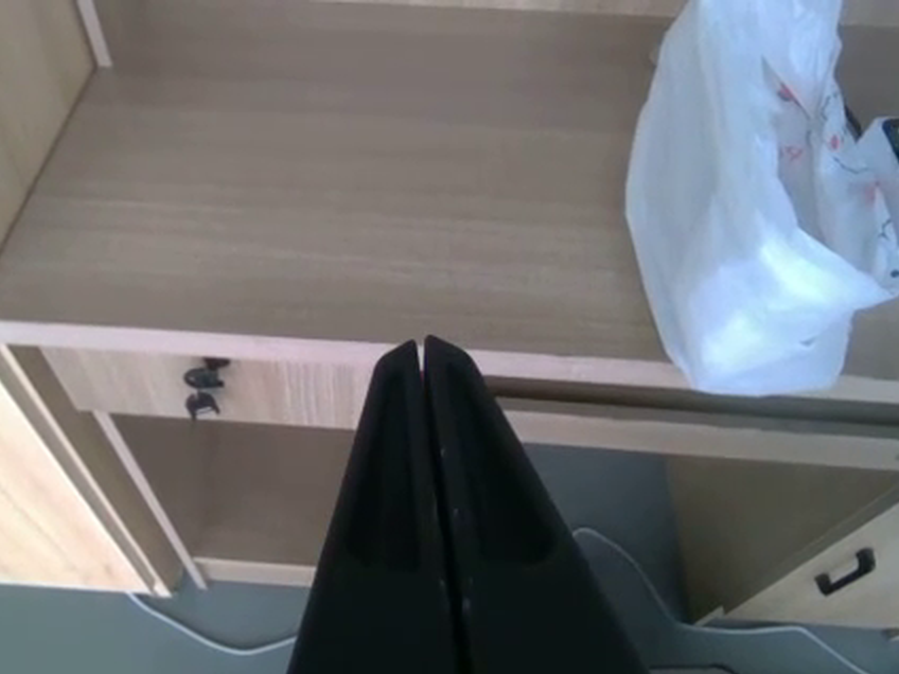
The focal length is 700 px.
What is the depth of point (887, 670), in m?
1.074
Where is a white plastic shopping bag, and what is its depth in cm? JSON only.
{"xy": [745, 191], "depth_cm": 40.5}
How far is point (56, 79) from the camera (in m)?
0.620
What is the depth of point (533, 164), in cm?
61.6
